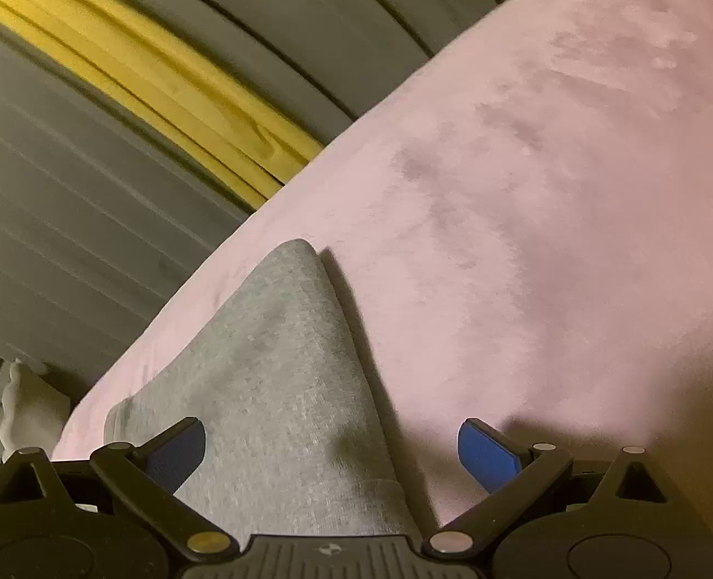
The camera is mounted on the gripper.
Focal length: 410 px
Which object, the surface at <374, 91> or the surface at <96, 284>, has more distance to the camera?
The surface at <96, 284>
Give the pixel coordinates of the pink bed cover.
<546, 200>
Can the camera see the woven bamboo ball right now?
No
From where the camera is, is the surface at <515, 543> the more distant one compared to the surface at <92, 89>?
No
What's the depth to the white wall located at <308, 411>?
No white wall in this image
